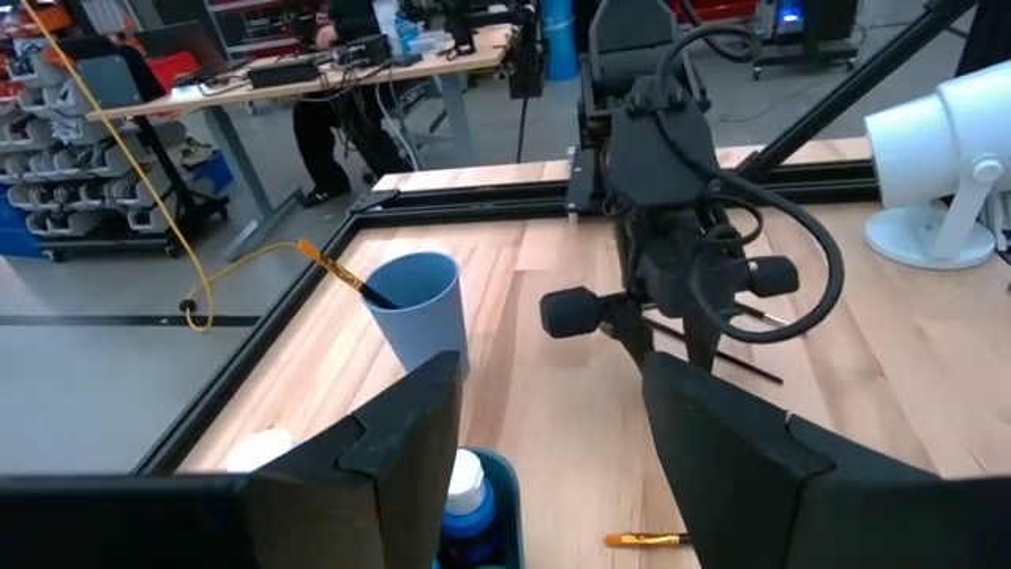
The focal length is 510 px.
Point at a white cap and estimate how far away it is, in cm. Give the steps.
Location: (465, 498)
Endpoints: (462, 514), (474, 454)
Span in the image = √((474 - 462)² + (514 - 454)²) = 61 px
Actual span ≈ 3.1 cm
Distance = focal length · actual span / span in the image = 510 · 3.1 / 61 = 25.9 cm
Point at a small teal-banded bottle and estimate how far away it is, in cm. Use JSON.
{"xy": [471, 539], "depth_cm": 27.8}
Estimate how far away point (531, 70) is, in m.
2.101
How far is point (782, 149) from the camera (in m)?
0.572
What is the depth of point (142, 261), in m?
2.759
